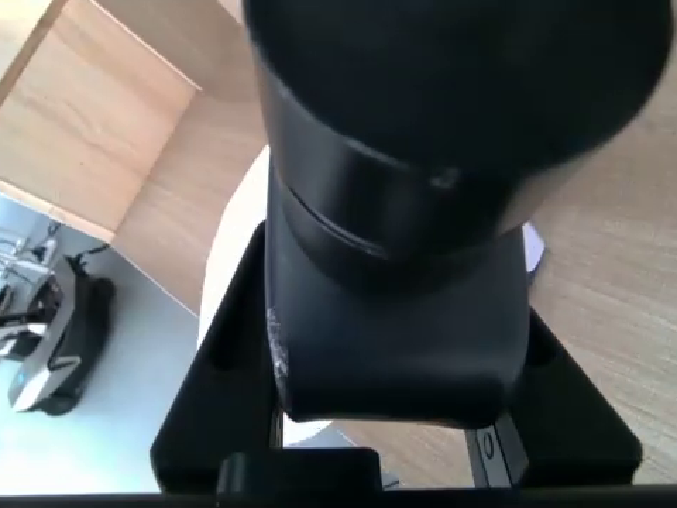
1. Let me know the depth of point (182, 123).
About 856mm.
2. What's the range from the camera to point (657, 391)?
317mm.
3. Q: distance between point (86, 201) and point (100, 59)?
Approximately 234mm.
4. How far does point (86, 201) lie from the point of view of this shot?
Roughly 772mm.
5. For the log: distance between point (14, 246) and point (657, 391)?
Close to 2861mm.
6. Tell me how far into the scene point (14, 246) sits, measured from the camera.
Looks like 2389mm.
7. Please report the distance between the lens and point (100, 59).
Looks like 708mm.
